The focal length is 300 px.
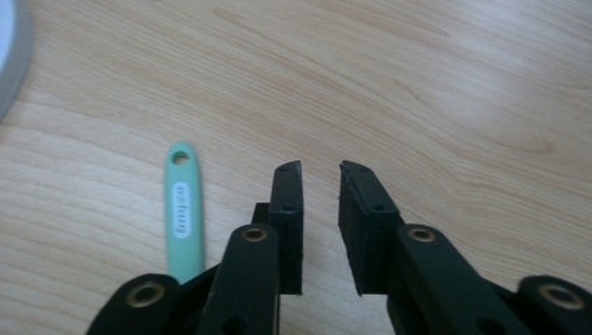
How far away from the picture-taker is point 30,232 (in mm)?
120

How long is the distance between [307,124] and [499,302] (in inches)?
4.71

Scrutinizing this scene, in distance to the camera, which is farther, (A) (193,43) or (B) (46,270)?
(A) (193,43)

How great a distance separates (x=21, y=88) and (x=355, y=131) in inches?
6.49

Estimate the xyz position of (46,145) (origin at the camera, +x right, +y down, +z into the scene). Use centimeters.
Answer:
(-11.1, -1.0, 13.5)

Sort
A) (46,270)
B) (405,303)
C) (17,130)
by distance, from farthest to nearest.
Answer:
(17,130) → (46,270) → (405,303)

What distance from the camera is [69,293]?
0.11 metres

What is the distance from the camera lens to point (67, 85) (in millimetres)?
148

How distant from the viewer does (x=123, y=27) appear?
0.551 ft

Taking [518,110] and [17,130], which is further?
[518,110]

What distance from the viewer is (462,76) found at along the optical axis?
18.8cm

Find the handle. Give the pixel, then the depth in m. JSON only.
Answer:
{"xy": [183, 210], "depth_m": 0.125}

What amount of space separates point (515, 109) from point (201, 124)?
0.18m

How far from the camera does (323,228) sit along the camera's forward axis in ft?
0.45

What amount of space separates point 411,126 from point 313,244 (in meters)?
0.09

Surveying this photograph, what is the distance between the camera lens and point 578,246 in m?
0.15

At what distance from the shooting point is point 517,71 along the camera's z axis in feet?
0.64

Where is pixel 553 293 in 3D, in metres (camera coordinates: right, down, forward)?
(0.048, 0.023, 0.056)
